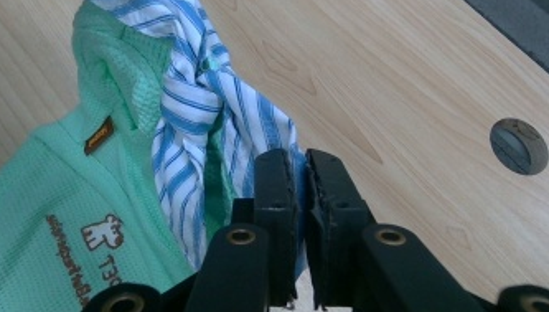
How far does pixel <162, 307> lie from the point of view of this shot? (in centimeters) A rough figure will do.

Pixel <162, 307> is at a depth of 6 centimeters.

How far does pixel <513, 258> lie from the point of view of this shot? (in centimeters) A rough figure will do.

Pixel <513, 258> is at a depth of 25 centimeters.

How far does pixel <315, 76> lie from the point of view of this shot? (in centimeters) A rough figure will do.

Pixel <315, 76> is at a depth of 28 centimeters.

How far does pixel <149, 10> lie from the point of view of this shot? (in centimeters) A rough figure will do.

Pixel <149, 10> is at a depth of 10 centimeters.

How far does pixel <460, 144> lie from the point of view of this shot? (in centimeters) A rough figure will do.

Pixel <460, 144> is at a depth of 28 centimeters.

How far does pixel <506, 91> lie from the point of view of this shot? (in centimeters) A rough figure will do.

Pixel <506, 91> is at a depth of 30 centimeters.

